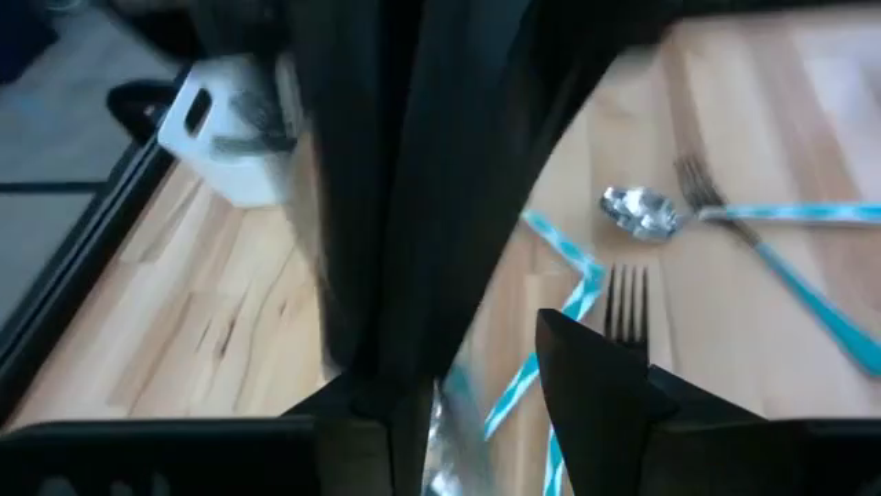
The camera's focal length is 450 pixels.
Which side of centre would the teal-and-white handle at 805,212 appear on in a copy of this photo wrongly mirrored left-to-right once, left or right? Answer in JSON. -> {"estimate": "left"}
To switch this shot from landscape to portrait, suppose you rotate it a quarter turn to the left, counterclockwise. Would the spoon at 638,207 then sit below or above the teal handle at 855,342? Answer in JSON. -> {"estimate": "below"}
Reading the photo left to right like a line of English text, do you come to the teal-and-white handle at 805,212 before or after the photo's centre? Answer in JSON. -> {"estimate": "after"}
If every pixel's y were replaced by height minus y, which side would the spoon at 638,207 land on, left or right? Answer in JSON. -> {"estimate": "right"}
Which direction, left or right as seen in the image, should the solid-teal-handled fork at 702,194 be nudged to get it closer to the teal handle at 855,342? Answer in JSON. -> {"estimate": "right"}
